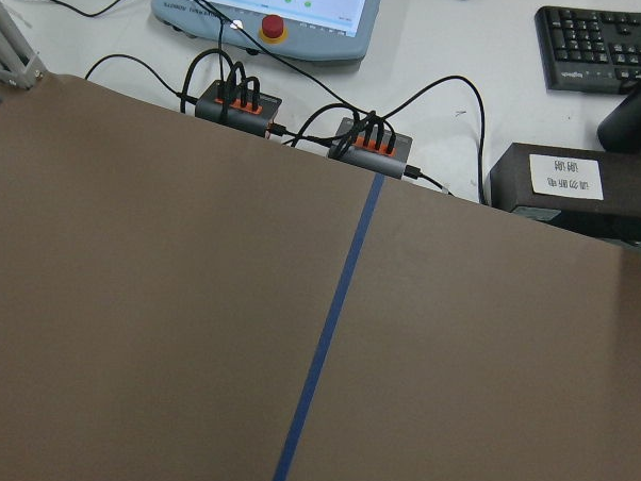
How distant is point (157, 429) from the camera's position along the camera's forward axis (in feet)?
1.338

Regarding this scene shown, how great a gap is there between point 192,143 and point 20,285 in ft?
0.680

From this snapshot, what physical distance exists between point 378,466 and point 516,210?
0.315m

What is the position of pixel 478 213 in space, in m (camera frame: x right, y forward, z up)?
(0.158, 0.494, 0.027)

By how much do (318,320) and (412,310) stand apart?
87 mm

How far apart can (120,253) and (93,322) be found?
0.067m

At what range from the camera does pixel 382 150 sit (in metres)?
0.595

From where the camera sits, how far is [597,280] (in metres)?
0.476

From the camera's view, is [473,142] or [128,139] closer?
[128,139]

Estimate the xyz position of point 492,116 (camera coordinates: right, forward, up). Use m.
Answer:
(0.230, 0.661, 0.166)

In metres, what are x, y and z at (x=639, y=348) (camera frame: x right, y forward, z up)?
(0.294, 0.456, -0.100)

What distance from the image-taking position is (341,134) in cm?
60.9

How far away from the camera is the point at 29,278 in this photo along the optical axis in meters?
0.445

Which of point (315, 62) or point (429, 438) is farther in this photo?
point (315, 62)

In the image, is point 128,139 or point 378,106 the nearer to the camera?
point 128,139

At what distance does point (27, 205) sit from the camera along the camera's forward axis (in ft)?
1.536

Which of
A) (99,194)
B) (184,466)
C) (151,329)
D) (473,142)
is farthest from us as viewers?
(473,142)

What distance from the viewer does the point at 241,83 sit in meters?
0.581

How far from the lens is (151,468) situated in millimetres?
398

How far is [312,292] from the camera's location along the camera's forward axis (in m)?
0.456

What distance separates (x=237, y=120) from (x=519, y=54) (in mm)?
413

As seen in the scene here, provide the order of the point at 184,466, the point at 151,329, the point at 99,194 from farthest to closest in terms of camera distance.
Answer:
the point at 99,194
the point at 151,329
the point at 184,466

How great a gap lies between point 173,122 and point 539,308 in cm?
40.6
